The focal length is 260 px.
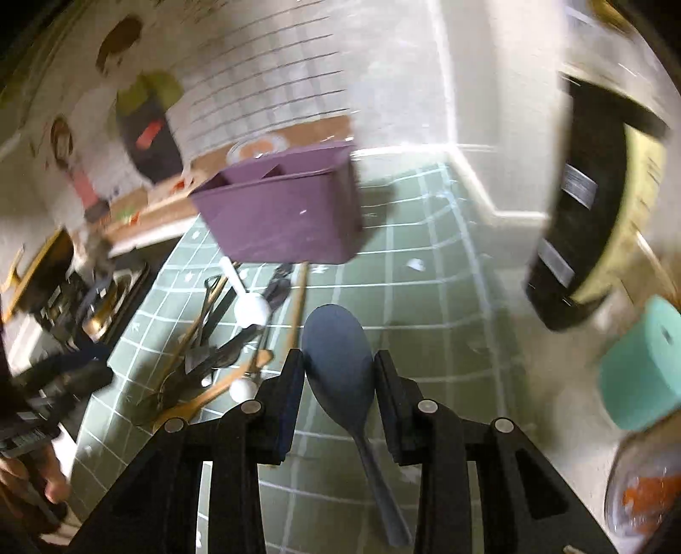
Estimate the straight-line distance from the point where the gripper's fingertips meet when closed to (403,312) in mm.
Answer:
106

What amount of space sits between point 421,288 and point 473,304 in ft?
0.174

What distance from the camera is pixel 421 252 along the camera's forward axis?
0.258 metres

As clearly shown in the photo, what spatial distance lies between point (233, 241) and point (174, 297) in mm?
118

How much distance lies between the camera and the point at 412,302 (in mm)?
223

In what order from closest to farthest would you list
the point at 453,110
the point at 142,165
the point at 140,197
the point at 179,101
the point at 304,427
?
the point at 304,427
the point at 453,110
the point at 179,101
the point at 142,165
the point at 140,197

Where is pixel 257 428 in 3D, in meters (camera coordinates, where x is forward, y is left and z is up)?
(0.069, 0.025, -0.042)

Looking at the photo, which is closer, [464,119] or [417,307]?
[417,307]

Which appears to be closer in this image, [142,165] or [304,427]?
[304,427]

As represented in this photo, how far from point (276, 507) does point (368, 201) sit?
35.6 centimetres

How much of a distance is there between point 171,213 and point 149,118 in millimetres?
224

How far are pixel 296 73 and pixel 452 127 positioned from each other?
0.773 ft

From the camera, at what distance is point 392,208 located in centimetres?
32.4

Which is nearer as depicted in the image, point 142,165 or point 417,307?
point 417,307

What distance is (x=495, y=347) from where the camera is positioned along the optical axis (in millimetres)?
160

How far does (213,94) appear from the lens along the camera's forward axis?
11.71 inches

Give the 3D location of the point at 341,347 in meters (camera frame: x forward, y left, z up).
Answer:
(0.115, -0.001, -0.026)

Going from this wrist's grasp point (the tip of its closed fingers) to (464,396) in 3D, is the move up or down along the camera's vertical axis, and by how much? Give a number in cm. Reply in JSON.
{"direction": "down", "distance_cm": 3.7}

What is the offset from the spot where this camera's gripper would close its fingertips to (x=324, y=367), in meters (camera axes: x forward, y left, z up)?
(-0.018, 0.007, 0.002)

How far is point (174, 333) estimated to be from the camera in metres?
0.263

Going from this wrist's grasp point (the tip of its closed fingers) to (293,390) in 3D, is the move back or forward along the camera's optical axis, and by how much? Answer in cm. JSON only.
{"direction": "back", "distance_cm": 3.9}

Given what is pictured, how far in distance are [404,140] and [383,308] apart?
0.874 ft

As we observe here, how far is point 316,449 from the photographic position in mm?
154

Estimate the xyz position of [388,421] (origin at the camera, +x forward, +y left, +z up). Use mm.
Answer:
(78, -16, -44)

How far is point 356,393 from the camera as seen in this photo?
4.21 inches

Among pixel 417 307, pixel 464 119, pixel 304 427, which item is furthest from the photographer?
pixel 464 119

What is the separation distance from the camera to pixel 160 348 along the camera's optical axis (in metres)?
0.252
